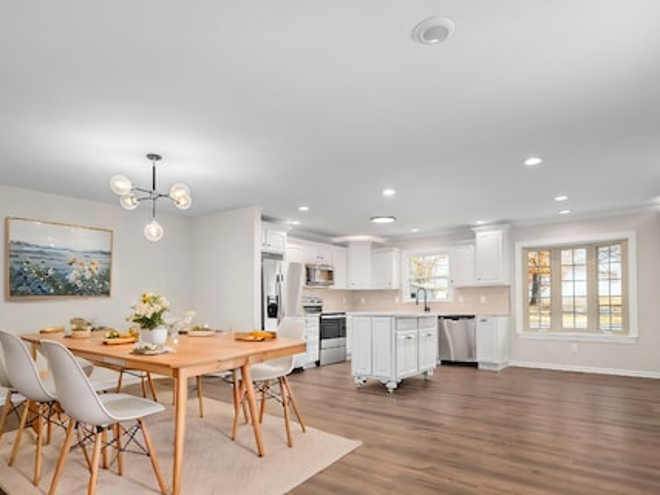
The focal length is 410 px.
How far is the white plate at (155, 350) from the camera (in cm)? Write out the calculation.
Opposite edges: (132, 349), (173, 350)
Real span ~ 26.7 cm
Span in the image = sqrt((173 - 132)**2 + (350 - 349)**2) = 41 px
Distance from the camera = focal length * real span / span in the image = 410 * 26.7 / 41 = 267.0 cm
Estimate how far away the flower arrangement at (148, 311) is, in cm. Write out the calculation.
Opposite edges: (130, 311), (169, 311)
Real span ~ 27.2 cm
Span in the image = 169 - 130 = 39 px
Distance from the camera = focal length * real span / span in the image = 410 * 27.2 / 39 = 285.9 cm
